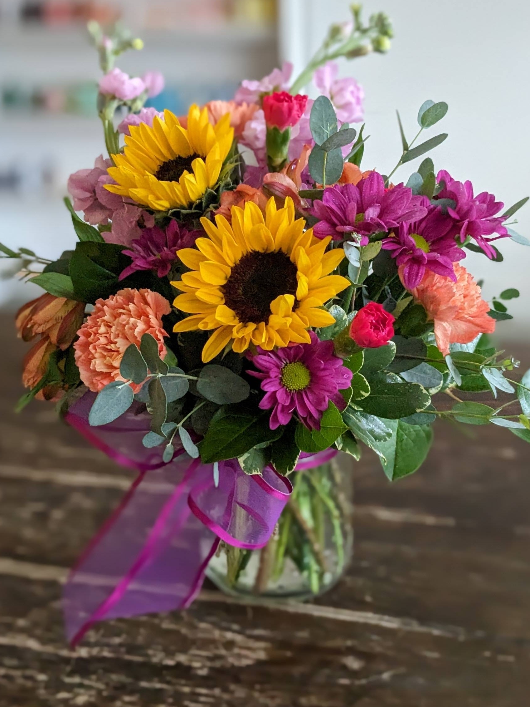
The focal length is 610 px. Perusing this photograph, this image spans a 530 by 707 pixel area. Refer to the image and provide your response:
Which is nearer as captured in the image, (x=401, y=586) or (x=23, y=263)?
(x=23, y=263)

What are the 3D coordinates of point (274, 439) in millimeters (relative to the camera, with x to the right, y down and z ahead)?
(6, 55, 388)

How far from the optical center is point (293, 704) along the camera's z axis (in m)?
0.50

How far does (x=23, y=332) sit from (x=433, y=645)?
0.44 metres

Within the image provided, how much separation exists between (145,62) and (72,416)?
7.34 ft

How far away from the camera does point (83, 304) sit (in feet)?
1.36

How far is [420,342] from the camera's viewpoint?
391mm

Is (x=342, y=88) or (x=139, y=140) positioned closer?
(x=139, y=140)

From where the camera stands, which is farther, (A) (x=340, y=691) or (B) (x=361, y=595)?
(B) (x=361, y=595)

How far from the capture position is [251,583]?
57 centimetres

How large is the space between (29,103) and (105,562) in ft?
7.37

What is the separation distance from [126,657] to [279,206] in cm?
42

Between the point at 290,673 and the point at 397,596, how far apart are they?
0.14 meters

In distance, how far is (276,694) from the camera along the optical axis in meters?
0.51

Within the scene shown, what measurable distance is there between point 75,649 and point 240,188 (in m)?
0.44

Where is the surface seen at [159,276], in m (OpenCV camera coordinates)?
(-0.07, -0.05, 0.37)

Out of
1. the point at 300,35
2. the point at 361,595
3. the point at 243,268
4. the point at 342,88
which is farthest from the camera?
the point at 300,35

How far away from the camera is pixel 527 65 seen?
46 centimetres

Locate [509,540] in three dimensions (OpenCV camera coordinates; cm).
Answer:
(27, 20, 66)

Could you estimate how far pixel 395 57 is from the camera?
1.65 feet

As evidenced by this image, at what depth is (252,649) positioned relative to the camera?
547 mm

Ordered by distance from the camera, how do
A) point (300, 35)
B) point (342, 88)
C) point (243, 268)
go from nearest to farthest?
1. point (243, 268)
2. point (342, 88)
3. point (300, 35)

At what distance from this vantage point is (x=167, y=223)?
393mm
